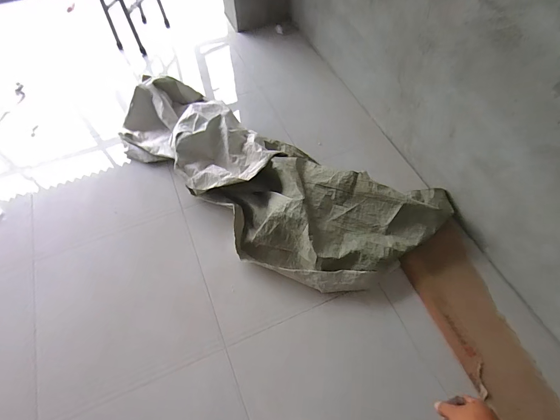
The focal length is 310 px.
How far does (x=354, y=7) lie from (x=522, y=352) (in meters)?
1.951

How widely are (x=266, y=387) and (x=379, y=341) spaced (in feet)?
1.710

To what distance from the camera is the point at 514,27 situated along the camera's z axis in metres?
1.080

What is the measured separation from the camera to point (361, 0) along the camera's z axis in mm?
1751

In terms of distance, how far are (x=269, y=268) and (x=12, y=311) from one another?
1271 millimetres

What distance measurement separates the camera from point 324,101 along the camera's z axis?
2440 millimetres

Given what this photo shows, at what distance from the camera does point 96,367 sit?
1357 mm

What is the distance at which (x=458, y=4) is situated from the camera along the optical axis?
124.4cm

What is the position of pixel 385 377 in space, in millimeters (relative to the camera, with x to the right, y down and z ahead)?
(419, 666, 1231)

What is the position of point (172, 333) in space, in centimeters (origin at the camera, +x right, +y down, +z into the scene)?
(-50.0, 57.6, 144.2)

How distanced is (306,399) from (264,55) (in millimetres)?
2417

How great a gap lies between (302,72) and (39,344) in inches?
92.28

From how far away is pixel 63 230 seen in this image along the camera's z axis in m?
1.571

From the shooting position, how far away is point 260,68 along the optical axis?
8.581 ft

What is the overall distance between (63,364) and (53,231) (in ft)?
2.089

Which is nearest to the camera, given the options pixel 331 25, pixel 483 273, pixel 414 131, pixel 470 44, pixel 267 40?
pixel 470 44

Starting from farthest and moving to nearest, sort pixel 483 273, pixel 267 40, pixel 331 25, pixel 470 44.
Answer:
pixel 267 40, pixel 331 25, pixel 483 273, pixel 470 44

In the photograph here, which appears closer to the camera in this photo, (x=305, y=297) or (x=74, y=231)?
(x=305, y=297)

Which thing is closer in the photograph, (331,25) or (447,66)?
(447,66)

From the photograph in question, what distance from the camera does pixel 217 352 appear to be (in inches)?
54.34

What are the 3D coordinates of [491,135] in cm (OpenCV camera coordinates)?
(87.6, -30.9, 128.1)

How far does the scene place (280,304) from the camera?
1.428 meters

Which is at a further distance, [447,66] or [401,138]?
[401,138]
